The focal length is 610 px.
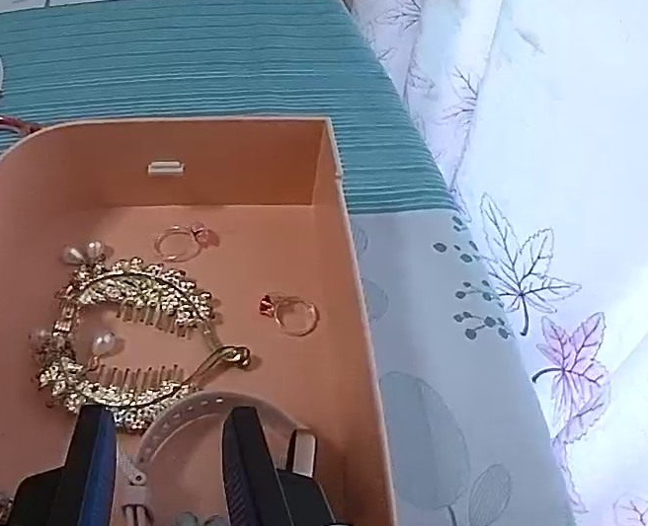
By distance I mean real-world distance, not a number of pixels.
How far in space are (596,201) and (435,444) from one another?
0.223 metres

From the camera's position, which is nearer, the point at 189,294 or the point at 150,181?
the point at 189,294

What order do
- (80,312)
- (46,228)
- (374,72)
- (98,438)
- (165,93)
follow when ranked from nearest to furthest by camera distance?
(98,438), (80,312), (46,228), (165,93), (374,72)

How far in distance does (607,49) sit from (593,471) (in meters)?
0.226

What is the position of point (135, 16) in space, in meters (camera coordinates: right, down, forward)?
(-0.122, -0.173, 0.380)

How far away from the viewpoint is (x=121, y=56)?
0.342m

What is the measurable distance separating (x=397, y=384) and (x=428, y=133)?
428 millimetres

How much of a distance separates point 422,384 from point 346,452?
0.046 meters

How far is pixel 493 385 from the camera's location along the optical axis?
227 millimetres

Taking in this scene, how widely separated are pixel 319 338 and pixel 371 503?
0.080m

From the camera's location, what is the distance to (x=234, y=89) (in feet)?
1.081

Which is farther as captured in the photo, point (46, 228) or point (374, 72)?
point (374, 72)

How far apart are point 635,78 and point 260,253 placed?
0.759 ft

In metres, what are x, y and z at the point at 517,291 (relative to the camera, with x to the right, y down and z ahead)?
(0.147, 0.020, 0.439)

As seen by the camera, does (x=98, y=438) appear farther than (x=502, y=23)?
No

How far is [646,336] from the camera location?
0.273 metres

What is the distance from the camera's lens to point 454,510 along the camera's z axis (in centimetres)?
19.2

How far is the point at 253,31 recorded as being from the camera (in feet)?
1.237

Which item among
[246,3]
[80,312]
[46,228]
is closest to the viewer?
[80,312]

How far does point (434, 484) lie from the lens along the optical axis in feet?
0.649

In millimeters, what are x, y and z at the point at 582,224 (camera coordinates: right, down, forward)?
(172, -25, 371)

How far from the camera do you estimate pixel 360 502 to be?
0.169 metres

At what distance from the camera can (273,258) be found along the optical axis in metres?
0.248
